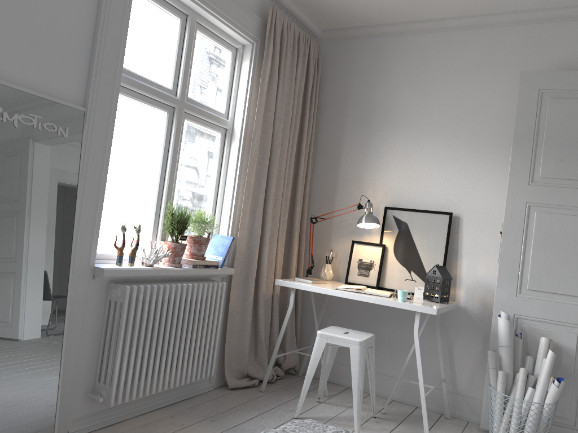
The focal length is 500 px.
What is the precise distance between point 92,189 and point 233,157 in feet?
3.94

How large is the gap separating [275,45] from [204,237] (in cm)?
144

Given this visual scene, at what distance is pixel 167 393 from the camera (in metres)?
2.99

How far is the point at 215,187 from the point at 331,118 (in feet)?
4.12

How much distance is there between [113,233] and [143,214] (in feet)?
0.77

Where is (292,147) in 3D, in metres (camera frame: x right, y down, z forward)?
(0.02, -0.51, 3.82)

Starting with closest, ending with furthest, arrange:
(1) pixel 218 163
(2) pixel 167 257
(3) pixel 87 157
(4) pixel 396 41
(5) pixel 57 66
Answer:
(5) pixel 57 66 < (3) pixel 87 157 < (2) pixel 167 257 < (1) pixel 218 163 < (4) pixel 396 41

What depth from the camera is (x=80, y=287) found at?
236 centimetres

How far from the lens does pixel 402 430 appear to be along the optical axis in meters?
3.04

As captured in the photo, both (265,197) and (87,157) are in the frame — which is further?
(265,197)

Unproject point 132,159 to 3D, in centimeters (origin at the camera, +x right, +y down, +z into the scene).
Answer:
(-86, -30, 275)

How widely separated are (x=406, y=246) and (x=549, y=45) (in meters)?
1.65

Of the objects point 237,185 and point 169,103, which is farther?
point 237,185

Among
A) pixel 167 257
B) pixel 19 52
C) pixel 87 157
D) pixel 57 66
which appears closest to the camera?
pixel 19 52

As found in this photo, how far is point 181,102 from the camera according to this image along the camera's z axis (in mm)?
2968

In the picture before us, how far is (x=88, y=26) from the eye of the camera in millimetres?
2294

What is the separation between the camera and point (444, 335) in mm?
3499

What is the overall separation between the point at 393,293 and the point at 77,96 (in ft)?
7.22

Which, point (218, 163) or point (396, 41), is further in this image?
point (396, 41)

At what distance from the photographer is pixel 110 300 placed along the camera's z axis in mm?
2532

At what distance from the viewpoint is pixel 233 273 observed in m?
3.32

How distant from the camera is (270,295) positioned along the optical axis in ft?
11.9

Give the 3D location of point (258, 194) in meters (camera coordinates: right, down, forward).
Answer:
(-0.21, -0.14, 3.45)
